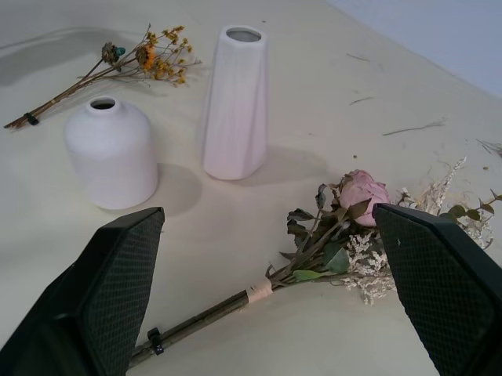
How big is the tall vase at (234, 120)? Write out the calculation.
Actual size ~ 14.7 cm
Endpoints: (233, 179), (238, 26)
Apparent size = sqrt((238 - 233)**2 + (179 - 26)**2) = 153 px
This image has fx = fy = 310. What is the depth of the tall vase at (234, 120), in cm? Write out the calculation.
Depth = focal length * actual size / apparent size = 310 * 14.7 / 153 = 29.8 cm
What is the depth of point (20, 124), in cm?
35.3
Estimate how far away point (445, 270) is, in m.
0.068
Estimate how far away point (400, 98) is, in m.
0.523
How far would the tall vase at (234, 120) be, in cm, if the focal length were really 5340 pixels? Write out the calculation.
Depth = focal length * actual size / apparent size = 5340 * 14.7 / 153 = 513.1 cm
